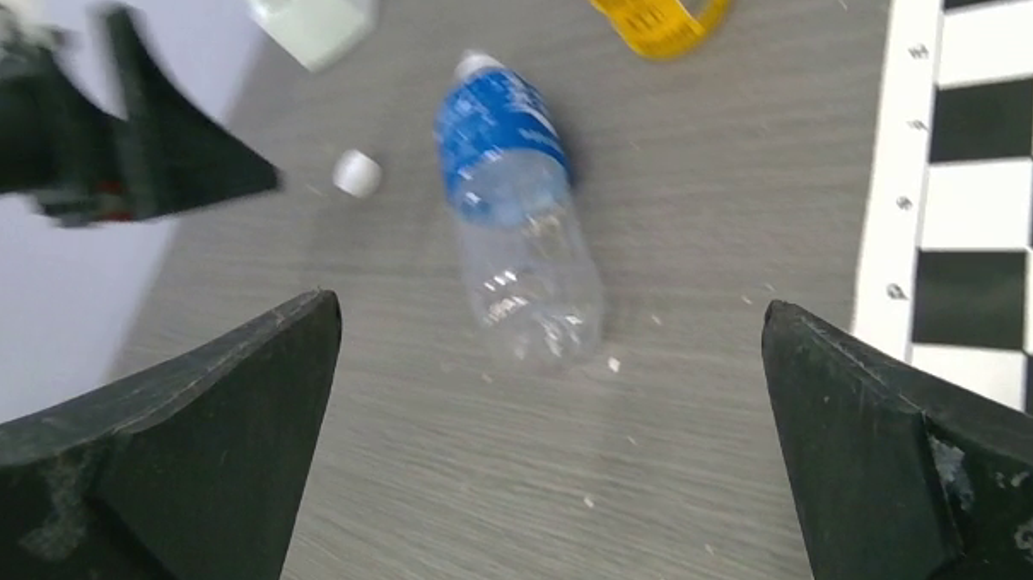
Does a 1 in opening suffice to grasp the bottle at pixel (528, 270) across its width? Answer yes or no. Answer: no
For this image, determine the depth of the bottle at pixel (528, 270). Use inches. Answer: 14.3 in
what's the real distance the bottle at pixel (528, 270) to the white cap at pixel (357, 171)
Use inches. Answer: 9.1 in
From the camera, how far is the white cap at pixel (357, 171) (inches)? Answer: 21.3 in
